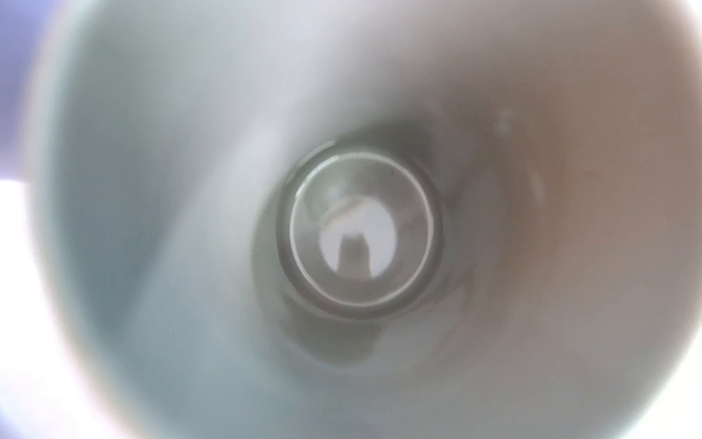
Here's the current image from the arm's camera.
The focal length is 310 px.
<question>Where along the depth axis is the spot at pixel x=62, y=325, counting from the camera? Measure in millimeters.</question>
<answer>Close to 51 millimeters.</answer>
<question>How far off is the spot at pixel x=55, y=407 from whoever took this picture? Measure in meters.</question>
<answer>0.138 meters or so.</answer>
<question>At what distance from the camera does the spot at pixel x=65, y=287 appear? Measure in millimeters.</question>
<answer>Roughly 52 millimeters.</answer>
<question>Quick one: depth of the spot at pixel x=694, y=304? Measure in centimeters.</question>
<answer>The camera is 5.4 centimeters from the spot at pixel x=694, y=304.</answer>
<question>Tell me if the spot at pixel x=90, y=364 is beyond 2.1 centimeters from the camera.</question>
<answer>yep</answer>
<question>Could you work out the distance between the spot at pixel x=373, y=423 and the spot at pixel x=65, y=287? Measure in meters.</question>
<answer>My estimate is 0.066 meters.</answer>
